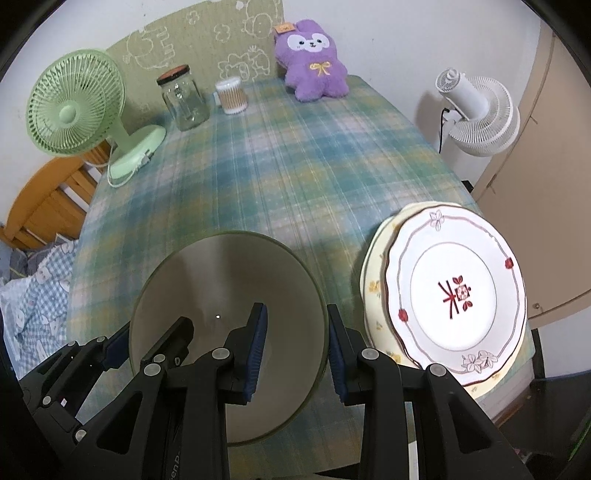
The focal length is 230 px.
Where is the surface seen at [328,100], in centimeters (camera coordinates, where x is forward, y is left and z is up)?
(39.3, -7.3, 31.7)

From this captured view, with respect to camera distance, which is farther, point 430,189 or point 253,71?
point 253,71

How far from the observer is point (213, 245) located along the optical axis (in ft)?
0.45

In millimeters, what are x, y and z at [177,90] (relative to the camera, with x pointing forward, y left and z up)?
(310, 222, 311)

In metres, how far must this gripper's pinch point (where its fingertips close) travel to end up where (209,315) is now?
0.06

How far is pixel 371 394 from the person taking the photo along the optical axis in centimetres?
6.1

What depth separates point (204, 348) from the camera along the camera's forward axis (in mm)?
147

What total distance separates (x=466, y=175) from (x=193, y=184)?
4.534 feet

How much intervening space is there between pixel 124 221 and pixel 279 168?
0.28 metres

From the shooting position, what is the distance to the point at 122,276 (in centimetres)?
26.3

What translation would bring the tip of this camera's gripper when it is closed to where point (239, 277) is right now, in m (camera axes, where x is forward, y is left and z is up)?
(0.014, 0.036, 0.021)

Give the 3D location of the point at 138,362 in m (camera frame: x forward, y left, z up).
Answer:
(0.105, 0.096, -0.068)

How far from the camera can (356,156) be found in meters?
0.31

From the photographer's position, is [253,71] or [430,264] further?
[253,71]

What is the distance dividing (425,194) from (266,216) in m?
0.22

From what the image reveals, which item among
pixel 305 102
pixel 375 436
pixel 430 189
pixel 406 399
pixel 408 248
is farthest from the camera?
pixel 305 102

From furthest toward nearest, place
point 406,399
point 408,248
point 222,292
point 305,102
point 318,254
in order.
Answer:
1. point 305,102
2. point 318,254
3. point 408,248
4. point 222,292
5. point 406,399

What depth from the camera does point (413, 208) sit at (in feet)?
0.69

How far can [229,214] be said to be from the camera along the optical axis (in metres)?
0.28

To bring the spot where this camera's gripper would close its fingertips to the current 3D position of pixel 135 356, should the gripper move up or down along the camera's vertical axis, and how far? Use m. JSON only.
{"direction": "down", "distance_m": 0.028}

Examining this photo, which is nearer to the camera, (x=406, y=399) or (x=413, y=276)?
(x=406, y=399)

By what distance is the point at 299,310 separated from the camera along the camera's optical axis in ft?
0.39

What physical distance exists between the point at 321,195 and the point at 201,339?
0.22 m

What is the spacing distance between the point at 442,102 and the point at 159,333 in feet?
3.18

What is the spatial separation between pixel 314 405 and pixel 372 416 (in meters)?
0.16

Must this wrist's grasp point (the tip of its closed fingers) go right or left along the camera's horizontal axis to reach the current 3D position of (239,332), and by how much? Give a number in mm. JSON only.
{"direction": "left", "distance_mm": 25}

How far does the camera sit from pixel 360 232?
0.831ft
